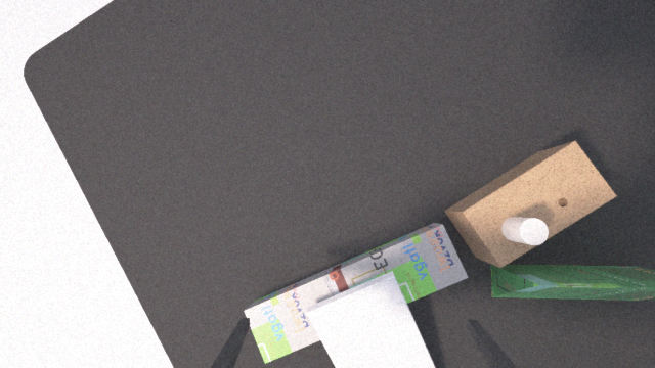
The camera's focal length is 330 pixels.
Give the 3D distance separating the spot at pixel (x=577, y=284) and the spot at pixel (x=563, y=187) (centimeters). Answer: ~5.1 centimetres.
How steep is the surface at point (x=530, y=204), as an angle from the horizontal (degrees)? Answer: ~0 degrees.
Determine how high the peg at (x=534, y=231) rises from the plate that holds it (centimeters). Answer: ~2.0 centimetres.
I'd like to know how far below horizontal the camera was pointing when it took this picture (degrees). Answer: ~84 degrees.
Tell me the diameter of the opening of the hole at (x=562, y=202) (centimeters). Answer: ~0.5 centimetres.
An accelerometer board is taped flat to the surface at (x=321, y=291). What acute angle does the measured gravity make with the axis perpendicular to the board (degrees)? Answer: ~0 degrees.
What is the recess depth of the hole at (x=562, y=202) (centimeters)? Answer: ~0.5 centimetres.
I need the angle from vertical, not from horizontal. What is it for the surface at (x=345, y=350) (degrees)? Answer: ~71 degrees.
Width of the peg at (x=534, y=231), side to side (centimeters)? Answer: ~1.3 centimetres.
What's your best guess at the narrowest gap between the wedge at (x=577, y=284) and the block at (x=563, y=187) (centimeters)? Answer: ~0.8 centimetres.
